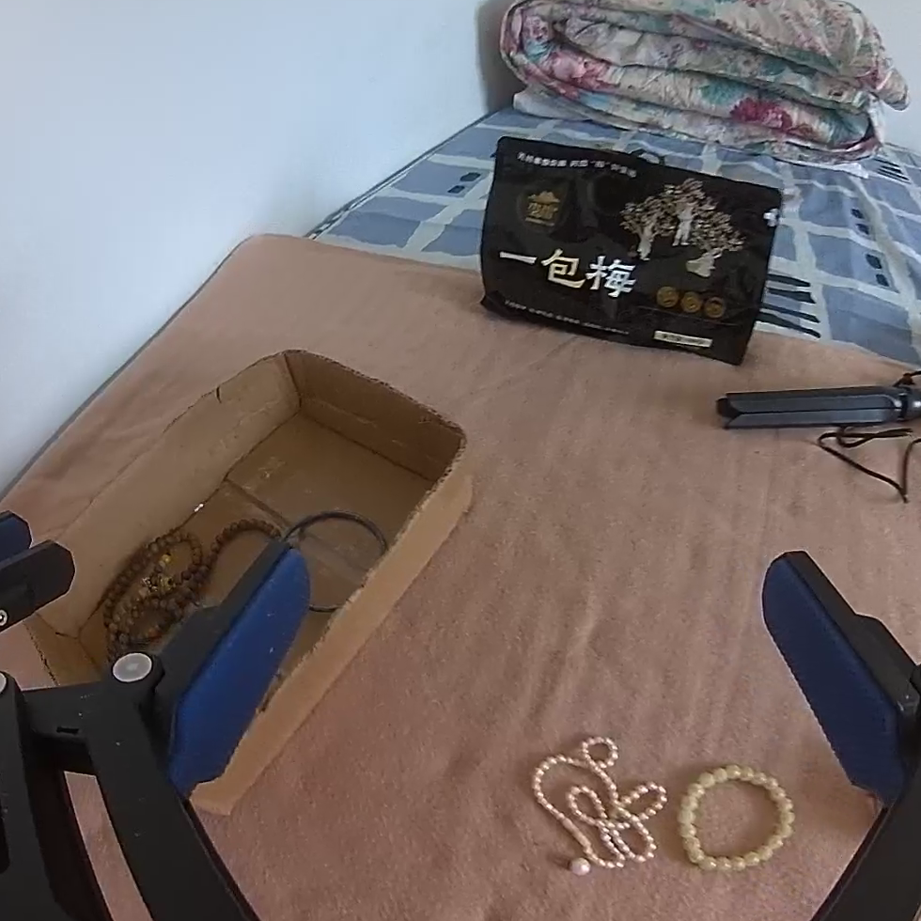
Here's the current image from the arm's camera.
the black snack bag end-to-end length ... 238 millimetres
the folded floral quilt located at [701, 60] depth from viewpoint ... 880 millimetres
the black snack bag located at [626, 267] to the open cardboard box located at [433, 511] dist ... 262 millimetres
